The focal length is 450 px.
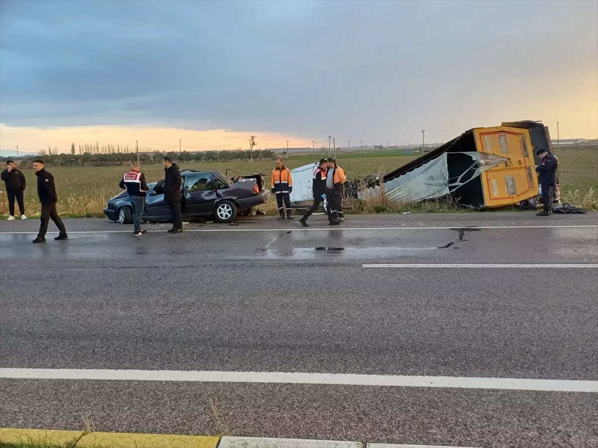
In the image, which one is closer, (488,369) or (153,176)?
(488,369)

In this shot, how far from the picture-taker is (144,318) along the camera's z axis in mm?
4875

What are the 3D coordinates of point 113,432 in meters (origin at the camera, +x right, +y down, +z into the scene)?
(-1.12, 1.26, 2.74)

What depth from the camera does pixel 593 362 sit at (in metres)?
3.56

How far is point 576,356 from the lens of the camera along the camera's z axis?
12.0ft

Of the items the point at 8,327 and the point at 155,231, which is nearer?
the point at 8,327

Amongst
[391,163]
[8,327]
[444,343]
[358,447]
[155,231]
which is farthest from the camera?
[391,163]

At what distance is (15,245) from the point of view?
9578 millimetres

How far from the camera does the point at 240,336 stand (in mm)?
4293

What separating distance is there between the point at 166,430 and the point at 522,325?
130 inches

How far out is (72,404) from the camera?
322cm

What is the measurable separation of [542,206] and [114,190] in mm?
17801

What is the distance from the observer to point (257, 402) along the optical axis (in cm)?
314

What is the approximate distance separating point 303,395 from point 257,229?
7.74 metres

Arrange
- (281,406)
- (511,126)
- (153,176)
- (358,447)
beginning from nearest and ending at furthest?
(358,447) → (281,406) → (511,126) → (153,176)

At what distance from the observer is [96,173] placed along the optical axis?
171 feet

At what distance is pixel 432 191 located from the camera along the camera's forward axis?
14680mm

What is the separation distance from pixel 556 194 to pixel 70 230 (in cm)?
1327

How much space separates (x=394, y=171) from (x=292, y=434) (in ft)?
45.9

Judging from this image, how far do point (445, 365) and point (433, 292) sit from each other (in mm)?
1919

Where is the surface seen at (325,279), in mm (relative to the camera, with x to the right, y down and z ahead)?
(363, 749, 6168)

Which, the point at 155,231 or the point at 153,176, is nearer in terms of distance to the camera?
the point at 155,231

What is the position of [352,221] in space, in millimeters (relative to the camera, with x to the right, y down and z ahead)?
(1387, -71, 11742)
